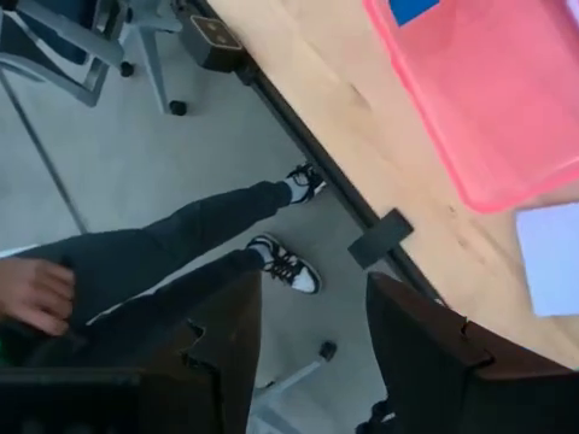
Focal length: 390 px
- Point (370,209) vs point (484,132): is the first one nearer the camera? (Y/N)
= N
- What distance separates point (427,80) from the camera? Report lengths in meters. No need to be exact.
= 0.30
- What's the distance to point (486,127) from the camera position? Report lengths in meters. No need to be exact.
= 0.29
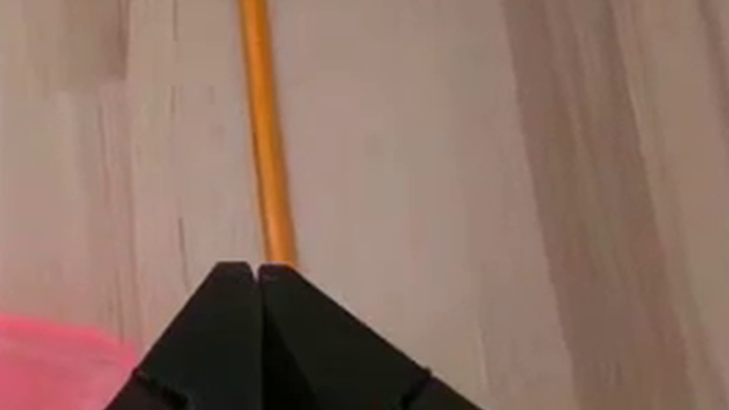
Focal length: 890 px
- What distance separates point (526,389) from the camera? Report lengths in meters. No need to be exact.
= 0.24
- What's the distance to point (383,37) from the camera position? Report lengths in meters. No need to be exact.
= 0.26
